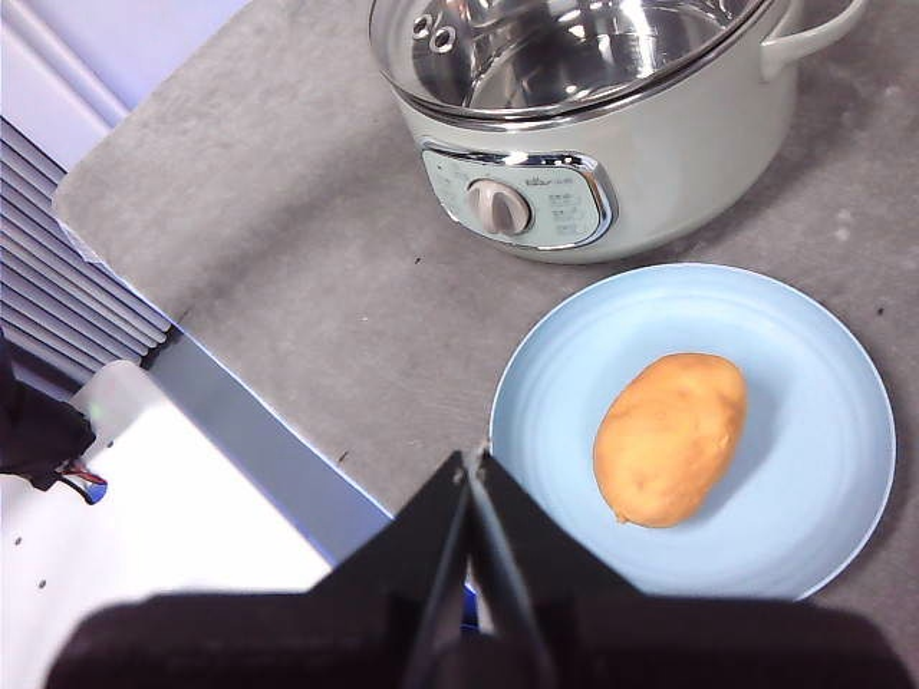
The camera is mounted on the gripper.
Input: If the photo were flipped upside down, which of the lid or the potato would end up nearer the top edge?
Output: The potato.
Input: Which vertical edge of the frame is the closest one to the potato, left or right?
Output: Right.
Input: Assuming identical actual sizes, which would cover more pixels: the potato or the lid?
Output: The potato.
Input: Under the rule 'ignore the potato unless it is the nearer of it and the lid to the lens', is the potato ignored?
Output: No.
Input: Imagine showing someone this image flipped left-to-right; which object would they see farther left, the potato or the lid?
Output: The potato.
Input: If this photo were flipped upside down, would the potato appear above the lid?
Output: Yes.
